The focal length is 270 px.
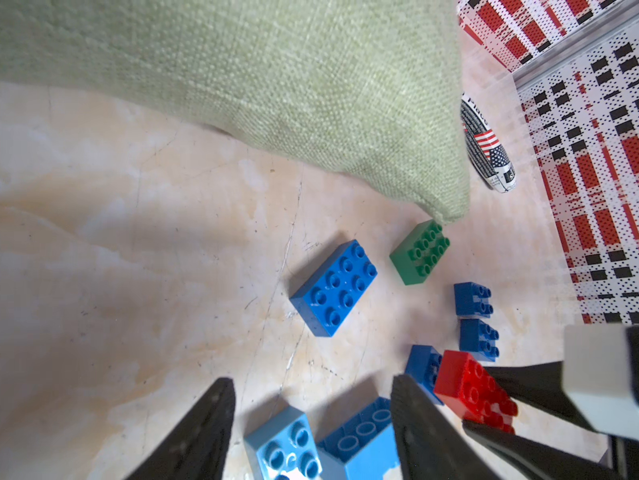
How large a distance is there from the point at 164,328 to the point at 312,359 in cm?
9.5

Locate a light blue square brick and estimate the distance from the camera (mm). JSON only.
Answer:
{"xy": [284, 445], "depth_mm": 143}

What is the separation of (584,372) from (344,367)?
0.423 feet

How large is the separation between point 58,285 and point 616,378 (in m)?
0.232

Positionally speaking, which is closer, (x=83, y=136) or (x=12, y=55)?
(x=12, y=55)

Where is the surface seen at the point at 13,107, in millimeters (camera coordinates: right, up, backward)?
(-146, 59, -123)

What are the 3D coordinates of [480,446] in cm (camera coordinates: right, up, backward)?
(15.4, -18.5, -26.4)

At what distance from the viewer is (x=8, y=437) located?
0.334 feet

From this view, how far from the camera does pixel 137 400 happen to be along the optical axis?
0.127 m

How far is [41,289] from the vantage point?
11.6 centimetres

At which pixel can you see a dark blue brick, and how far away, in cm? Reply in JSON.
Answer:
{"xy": [424, 371], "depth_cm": 22.1}

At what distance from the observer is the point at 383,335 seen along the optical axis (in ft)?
0.744

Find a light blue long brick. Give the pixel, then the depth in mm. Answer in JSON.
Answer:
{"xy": [360, 437], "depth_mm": 170}

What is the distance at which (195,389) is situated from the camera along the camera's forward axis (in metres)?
0.141

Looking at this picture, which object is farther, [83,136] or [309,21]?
[83,136]

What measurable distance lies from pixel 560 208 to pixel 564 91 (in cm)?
24.5

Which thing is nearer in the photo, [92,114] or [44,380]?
[44,380]

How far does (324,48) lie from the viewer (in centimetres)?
9.3

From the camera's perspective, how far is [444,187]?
0.141 metres

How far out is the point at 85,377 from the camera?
0.387 ft
